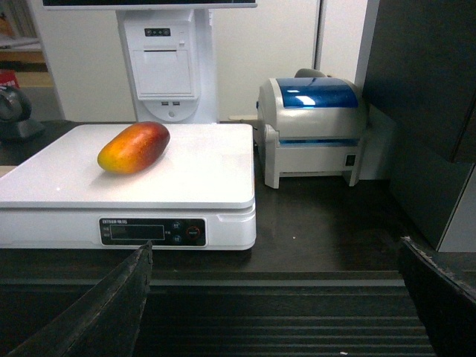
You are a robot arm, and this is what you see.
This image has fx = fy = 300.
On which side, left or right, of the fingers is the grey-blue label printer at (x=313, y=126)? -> right
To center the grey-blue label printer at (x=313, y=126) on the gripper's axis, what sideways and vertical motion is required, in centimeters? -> right 10.2cm, down 9.8cm
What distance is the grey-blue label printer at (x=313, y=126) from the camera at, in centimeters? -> approx. 50.2cm
